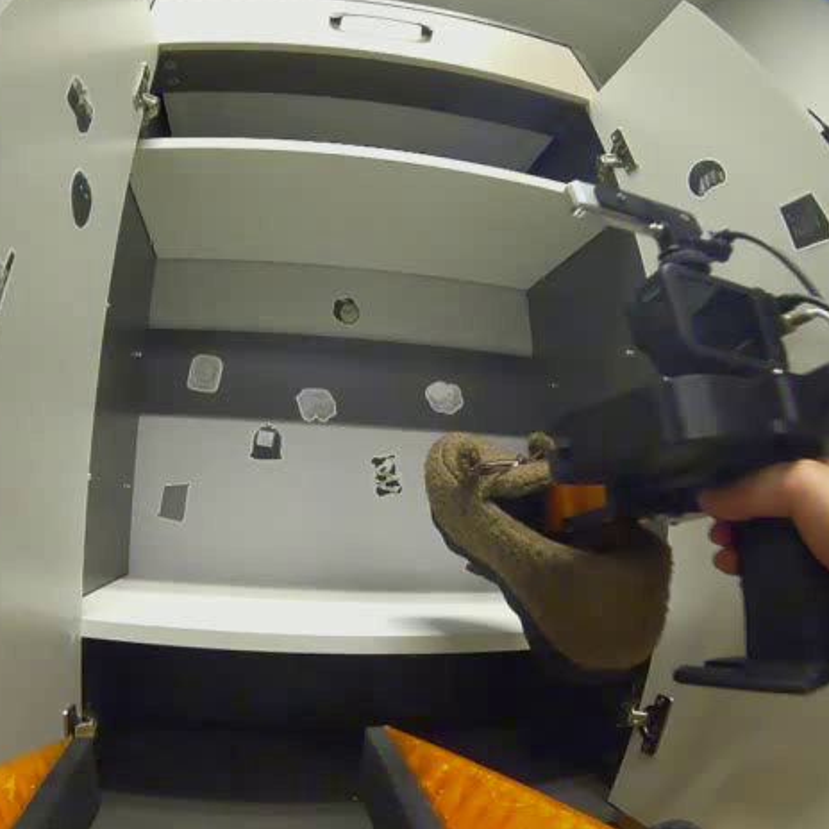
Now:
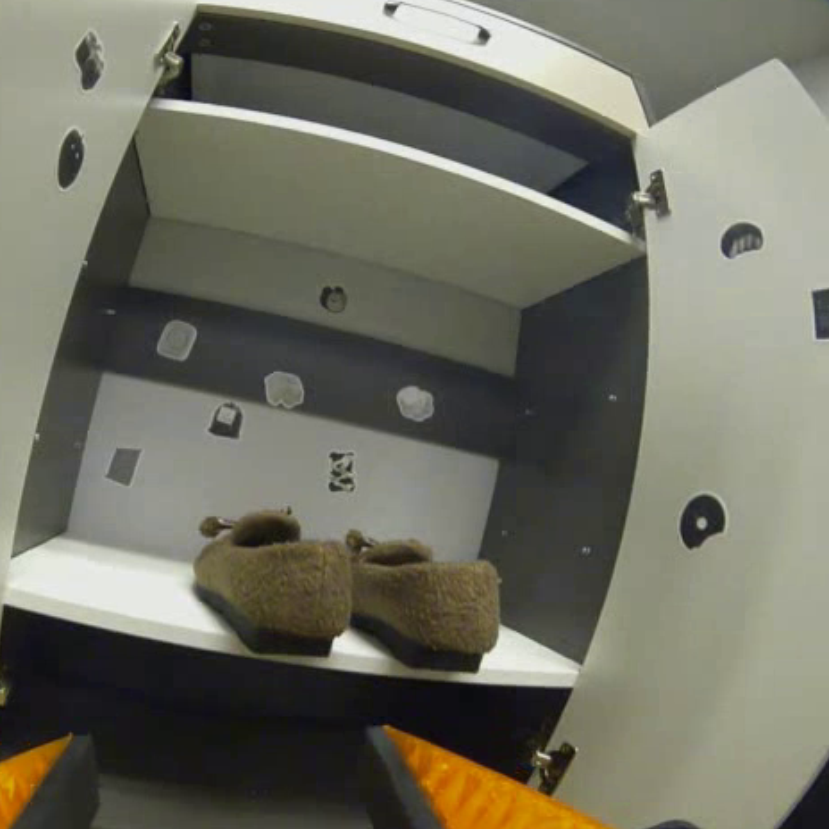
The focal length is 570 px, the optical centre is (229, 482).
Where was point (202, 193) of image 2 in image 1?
[202, 228]
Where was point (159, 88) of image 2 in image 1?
[144, 129]
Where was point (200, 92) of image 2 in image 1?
[181, 128]
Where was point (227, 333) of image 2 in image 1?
[252, 359]
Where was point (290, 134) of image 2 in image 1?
[273, 158]
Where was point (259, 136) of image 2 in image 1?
[246, 164]
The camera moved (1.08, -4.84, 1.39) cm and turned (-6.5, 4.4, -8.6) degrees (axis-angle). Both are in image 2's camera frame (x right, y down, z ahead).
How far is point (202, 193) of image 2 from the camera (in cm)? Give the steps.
In image 1: (202, 228)
Lens distortion: too large to triangulate
Depth ≈ 54.1 cm
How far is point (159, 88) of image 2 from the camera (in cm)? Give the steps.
In image 1: (144, 129)
Lens distortion: too large to triangulate
Depth ≈ 38.5 cm
